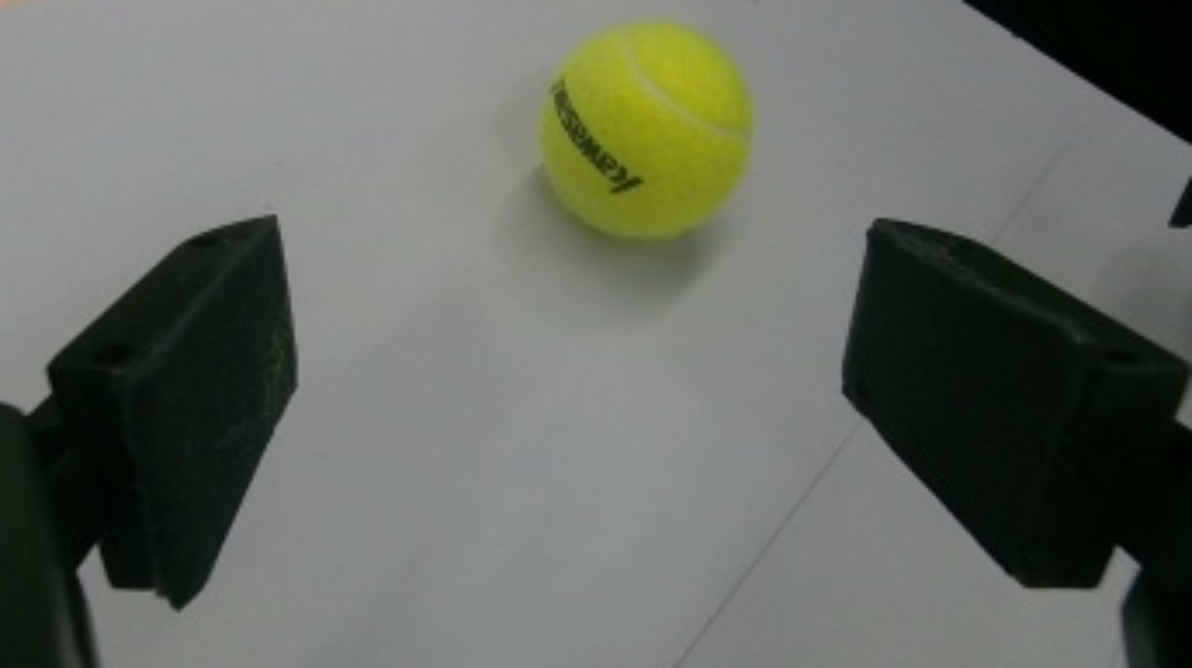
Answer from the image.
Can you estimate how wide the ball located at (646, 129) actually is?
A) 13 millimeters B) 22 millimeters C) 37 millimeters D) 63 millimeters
D
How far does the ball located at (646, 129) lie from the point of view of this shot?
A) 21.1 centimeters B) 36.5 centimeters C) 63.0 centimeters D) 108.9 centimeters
A
